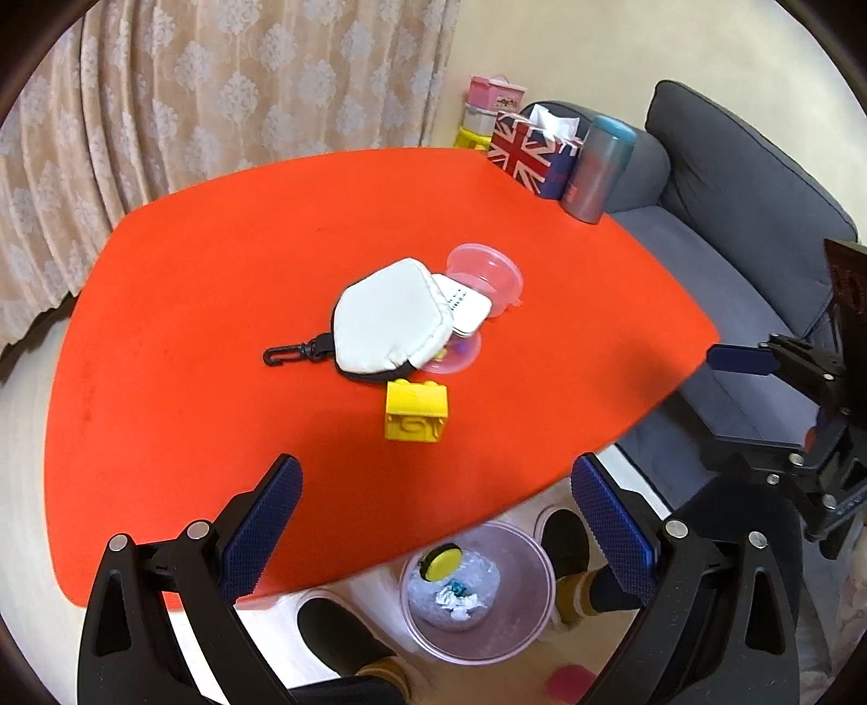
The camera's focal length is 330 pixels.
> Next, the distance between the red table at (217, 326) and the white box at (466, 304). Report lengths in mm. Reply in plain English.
About 188mm, straight-line.
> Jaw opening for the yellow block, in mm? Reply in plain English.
32mm, roughly.
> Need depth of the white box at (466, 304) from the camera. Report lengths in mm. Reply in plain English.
It's 220mm away.
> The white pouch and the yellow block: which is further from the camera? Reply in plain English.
The white pouch lies farther out.
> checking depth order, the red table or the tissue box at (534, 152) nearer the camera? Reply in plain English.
That's the red table.
